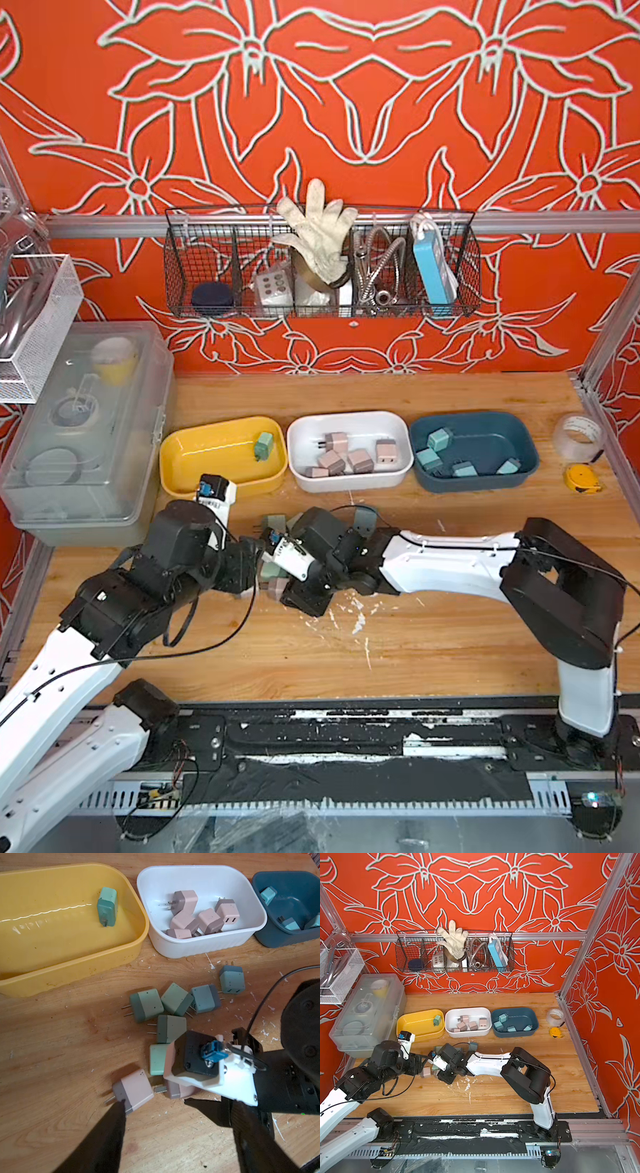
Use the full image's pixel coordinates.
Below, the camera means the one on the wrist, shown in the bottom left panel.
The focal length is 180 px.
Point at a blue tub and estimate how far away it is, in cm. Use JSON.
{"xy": [286, 939], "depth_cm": 38.0}
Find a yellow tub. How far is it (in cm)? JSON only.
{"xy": [42, 983], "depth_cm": 24.5}
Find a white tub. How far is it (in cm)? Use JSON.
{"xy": [203, 947], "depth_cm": 33.8}
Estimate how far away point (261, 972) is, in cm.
39.4
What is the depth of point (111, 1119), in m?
0.08
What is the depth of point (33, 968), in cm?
27.8
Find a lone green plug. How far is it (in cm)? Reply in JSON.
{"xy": [108, 906], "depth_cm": 30.3}
